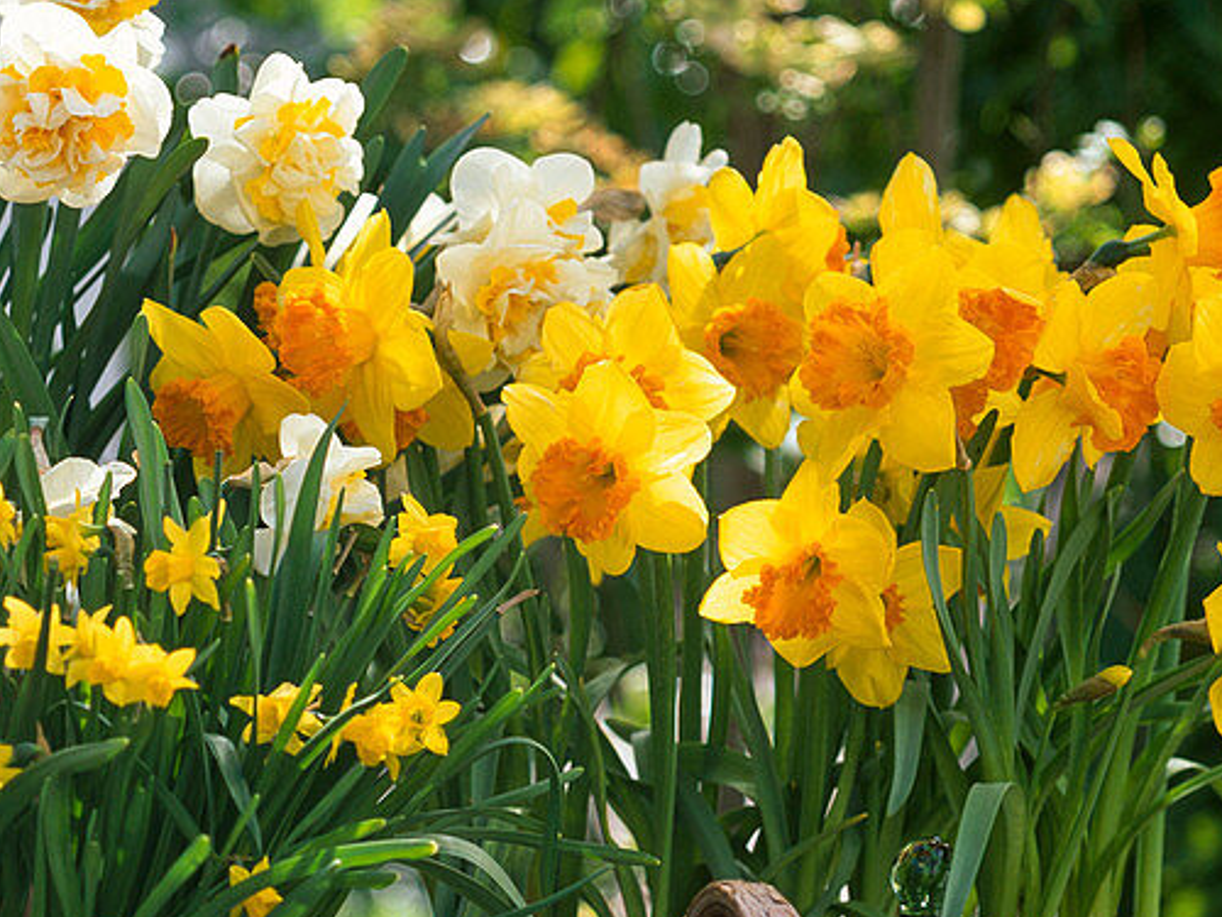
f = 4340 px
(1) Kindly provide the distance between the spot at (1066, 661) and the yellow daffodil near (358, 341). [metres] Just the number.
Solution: 0.340
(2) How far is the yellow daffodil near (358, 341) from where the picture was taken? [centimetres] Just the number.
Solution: 168.8
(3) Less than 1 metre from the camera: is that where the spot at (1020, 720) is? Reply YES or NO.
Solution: NO
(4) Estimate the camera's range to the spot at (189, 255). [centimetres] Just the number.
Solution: 180.2
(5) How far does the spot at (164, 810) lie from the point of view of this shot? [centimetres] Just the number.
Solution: 153.8
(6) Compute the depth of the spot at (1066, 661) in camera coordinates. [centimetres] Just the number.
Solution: 179.6
